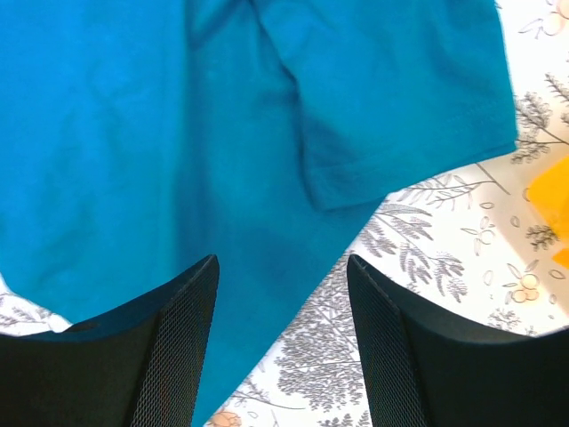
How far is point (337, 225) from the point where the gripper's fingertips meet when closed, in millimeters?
54

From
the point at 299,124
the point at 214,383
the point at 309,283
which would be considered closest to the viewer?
the point at 299,124

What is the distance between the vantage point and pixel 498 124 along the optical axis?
0.536ft

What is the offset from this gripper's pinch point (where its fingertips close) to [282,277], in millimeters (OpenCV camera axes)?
(0, 16, 53)

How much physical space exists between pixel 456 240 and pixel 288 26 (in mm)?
139

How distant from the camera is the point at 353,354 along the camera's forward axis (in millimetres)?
214

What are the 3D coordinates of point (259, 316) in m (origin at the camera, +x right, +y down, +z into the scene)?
(-0.015, 0.059, 0.210)

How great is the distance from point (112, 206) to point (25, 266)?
0.225 feet

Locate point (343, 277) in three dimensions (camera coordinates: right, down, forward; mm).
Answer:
(34, 35, 201)

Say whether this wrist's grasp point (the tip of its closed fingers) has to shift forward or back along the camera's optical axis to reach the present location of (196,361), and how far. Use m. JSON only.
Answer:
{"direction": "back", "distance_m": 0.038}

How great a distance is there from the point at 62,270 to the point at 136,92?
0.118 metres

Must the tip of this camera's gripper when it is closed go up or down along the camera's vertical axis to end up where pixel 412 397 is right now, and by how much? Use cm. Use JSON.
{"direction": "down", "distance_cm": 1.8}

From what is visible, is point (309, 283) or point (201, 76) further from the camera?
point (309, 283)

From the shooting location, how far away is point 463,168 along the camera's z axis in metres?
0.180

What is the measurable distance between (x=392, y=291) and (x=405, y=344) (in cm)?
2.7

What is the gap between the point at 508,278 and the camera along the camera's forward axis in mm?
193

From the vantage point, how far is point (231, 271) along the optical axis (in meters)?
0.204

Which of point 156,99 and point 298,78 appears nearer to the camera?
point 298,78

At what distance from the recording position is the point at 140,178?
19.3 cm

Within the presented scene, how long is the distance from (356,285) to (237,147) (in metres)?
0.098

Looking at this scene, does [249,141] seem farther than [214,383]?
No

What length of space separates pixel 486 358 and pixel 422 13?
0.513 ft

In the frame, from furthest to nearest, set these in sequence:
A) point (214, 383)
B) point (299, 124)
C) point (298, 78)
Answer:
point (214, 383), point (299, 124), point (298, 78)

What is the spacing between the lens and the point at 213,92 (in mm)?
176

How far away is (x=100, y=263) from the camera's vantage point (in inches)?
8.24

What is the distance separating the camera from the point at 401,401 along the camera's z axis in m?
0.079

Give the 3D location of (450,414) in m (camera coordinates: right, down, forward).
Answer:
(0.029, 0.035, 0.061)
